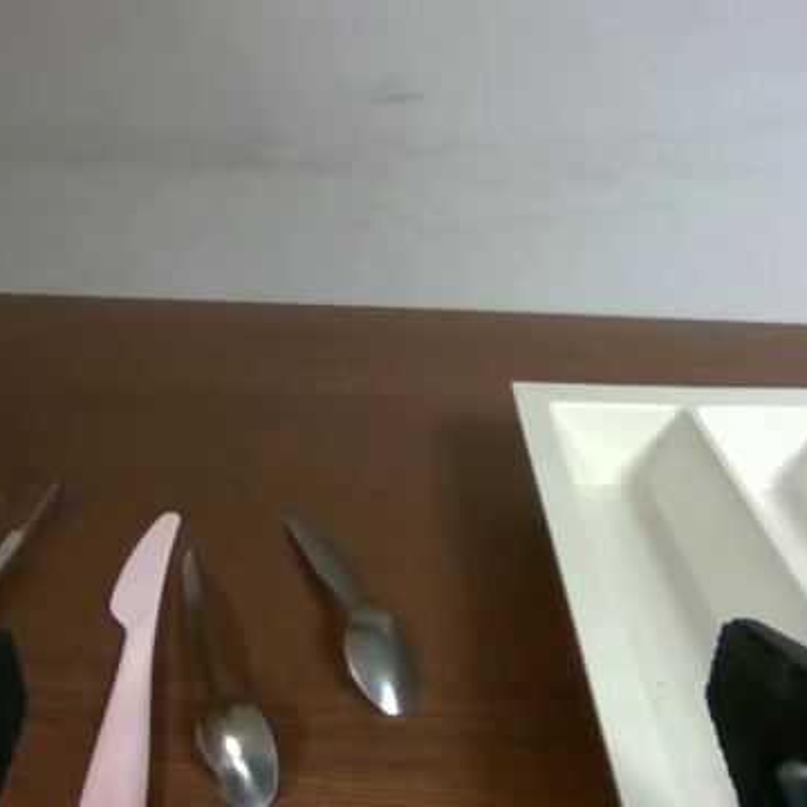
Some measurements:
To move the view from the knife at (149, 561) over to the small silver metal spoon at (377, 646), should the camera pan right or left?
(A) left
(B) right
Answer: (B) right
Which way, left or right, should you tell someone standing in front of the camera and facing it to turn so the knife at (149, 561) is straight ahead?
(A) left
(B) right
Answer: (B) right
